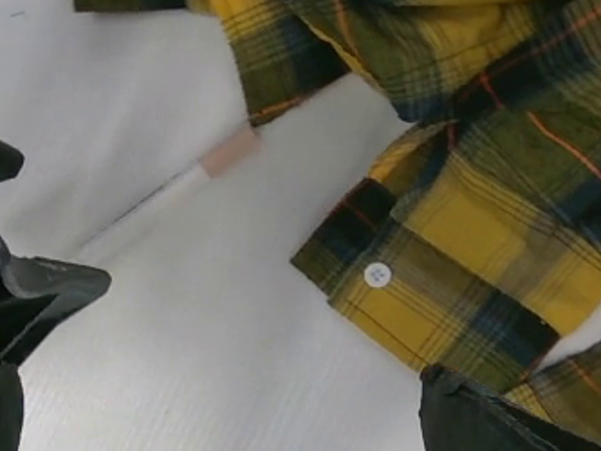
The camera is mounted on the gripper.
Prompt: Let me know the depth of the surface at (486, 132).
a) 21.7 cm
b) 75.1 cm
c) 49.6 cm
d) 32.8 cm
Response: d

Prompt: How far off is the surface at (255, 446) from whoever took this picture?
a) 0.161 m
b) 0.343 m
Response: b

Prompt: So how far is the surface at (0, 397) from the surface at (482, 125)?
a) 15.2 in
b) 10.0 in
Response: b

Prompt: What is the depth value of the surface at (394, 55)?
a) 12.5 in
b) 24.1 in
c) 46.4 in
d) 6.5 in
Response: a

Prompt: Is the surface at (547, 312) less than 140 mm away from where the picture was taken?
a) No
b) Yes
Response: a

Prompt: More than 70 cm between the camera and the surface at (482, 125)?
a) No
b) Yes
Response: a

